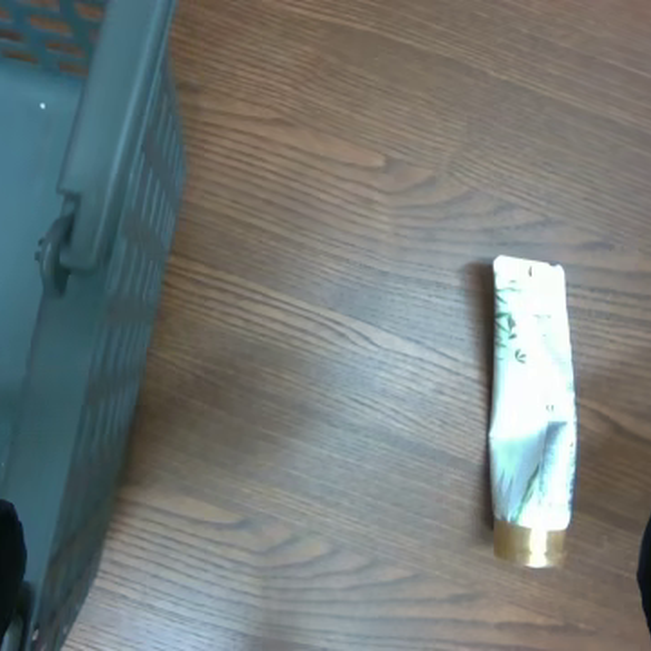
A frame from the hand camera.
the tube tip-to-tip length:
21.1 cm.
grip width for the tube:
5.5 cm.
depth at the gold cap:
39.1 cm.
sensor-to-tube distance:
40.2 cm.
